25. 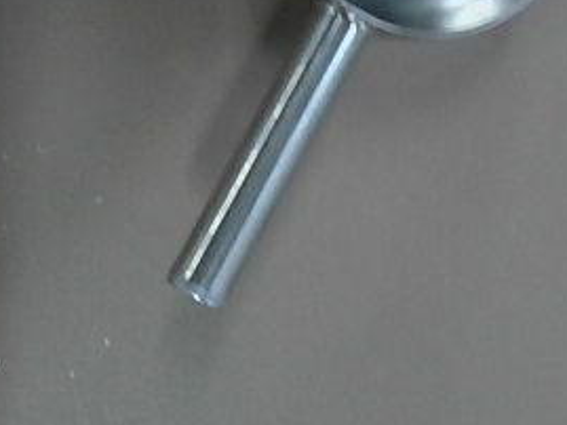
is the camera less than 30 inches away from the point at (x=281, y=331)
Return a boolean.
True
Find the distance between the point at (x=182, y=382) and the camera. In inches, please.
Around 13.8 inches.
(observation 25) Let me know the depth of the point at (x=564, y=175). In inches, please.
Looks like 13.9 inches.
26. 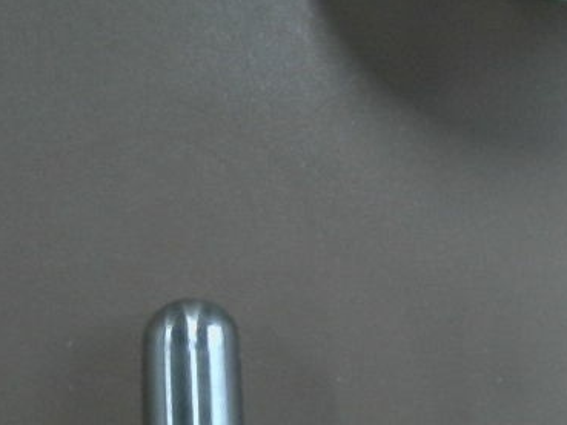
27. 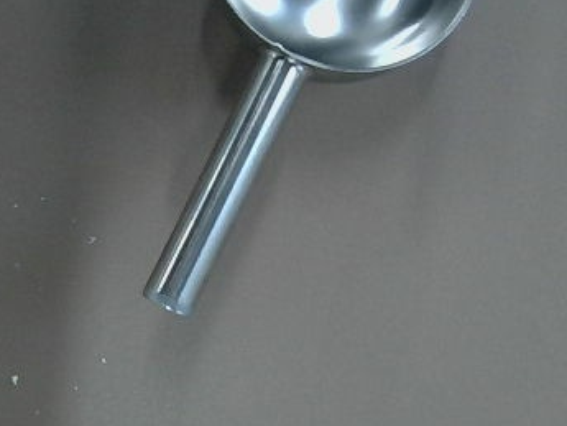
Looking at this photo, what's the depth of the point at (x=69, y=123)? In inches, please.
Around 11.8 inches.
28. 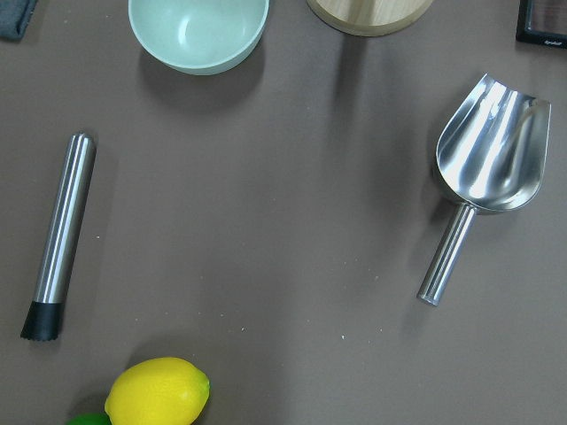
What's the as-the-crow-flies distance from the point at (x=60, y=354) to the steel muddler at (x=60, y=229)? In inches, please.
approx 4.9 inches
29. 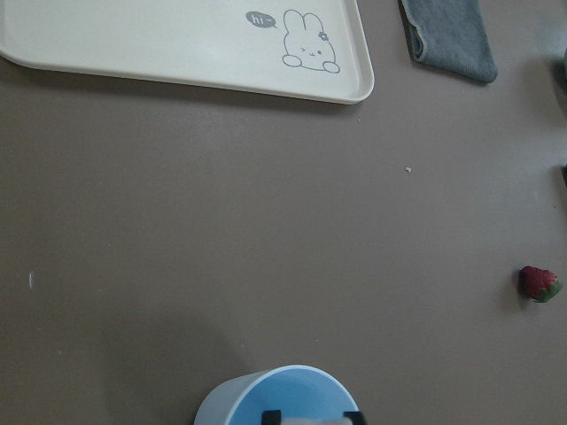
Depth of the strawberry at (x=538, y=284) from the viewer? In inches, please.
Around 15.5 inches.
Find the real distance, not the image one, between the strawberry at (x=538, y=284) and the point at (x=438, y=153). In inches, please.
Estimated: 6.2 inches.
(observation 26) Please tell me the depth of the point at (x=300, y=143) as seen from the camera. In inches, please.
Roughly 8.0 inches.
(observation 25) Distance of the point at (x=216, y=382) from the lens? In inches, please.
That's 13.9 inches.
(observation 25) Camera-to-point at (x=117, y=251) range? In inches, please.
It's roughly 13.5 inches from the lens.
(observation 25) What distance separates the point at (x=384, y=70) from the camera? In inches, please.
I'd say 13.4 inches.
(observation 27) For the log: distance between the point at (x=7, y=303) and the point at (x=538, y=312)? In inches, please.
That's roughly 8.6 inches.
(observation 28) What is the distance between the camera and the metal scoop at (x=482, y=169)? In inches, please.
Somewhere near 15.1 inches.
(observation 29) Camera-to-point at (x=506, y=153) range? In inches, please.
The point at (x=506, y=153) sits about 18.2 inches away.
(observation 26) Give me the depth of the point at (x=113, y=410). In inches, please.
About 7.4 inches.
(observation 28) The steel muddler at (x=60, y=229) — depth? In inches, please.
15.9 inches from the camera.
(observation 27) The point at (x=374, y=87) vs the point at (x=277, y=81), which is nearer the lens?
The point at (x=277, y=81) is nearer the lens.
